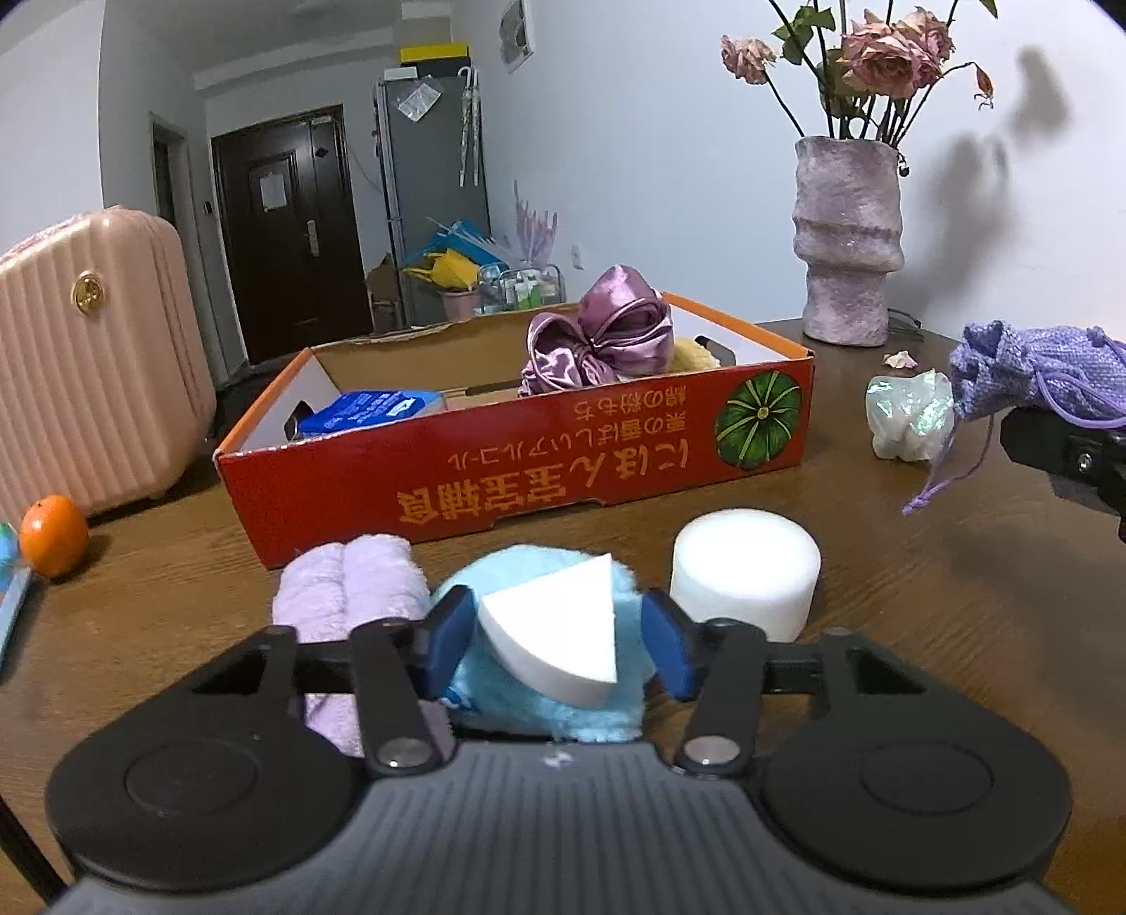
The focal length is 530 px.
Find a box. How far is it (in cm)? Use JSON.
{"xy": [490, 459], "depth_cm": 25.1}
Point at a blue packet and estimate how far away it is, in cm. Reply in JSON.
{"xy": [357, 408], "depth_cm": 28.9}
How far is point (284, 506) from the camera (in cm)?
23.6
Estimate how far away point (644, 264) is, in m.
1.367
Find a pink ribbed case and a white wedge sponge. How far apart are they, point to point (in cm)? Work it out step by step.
Pink ribbed case: at (127, 312), depth ≈ 26.5 cm
White wedge sponge: at (549, 630), depth ≈ 13.5 cm
Offset in the image plane ≈ 34.0 cm
Depth offset = 26.5 - 13.5 = 13.0 cm
Distance = √(offset in the image plane² + depth offset²) = √(34.0² + 13.0²) = 36.4 cm
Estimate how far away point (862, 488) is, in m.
0.272
